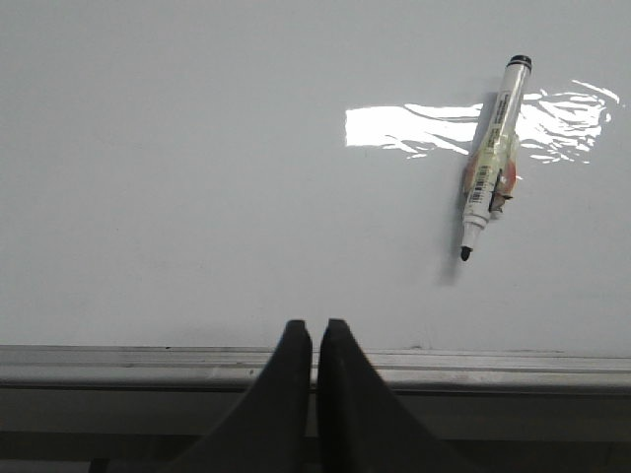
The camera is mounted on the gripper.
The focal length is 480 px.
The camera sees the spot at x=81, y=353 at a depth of 27 centimetres.
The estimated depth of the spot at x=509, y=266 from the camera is 30 centimetres.
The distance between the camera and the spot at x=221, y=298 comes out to 29 centimetres.
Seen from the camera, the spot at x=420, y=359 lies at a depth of 28 centimetres.
